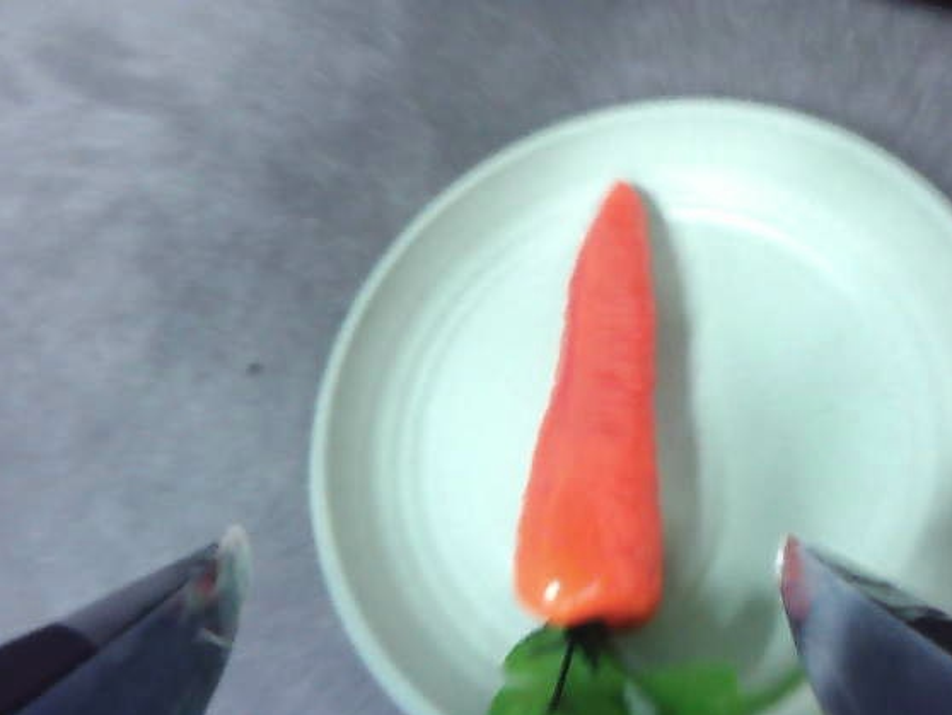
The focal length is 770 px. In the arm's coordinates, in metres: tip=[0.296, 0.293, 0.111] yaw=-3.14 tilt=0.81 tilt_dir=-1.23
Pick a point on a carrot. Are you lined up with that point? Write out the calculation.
Carrot: pixel (586, 567)
Going straight down, the gripper lands at: (624, 620)
Offset right in the image ~ -0.002 m
Offset up in the image ~ 0.008 m
Image right, in the arm's axes = (cos(yaw), sin(yaw)) = (cos(-3.14), sin(-3.14)) = (-1.000, -0.002)
Image up, in the arm's axes = (-sin(yaw), cos(yaw)) = (0.002, -1.000)
Move = offset right * image right + offset up * image up = -0.002 * (-1.000, -0.002) + 0.008 * (0.002, -1.000) = (0.002, -0.008) m
Target = tip + move = (0.296, 0.293) + (0.002, -0.008) = (0.298, 0.285) m
Length of the move = sqrt(0.002**2 + (-0.008)**2) = 0.008 m
Lined up (within 0.02 m)? 0.008 < 0.02, so yes
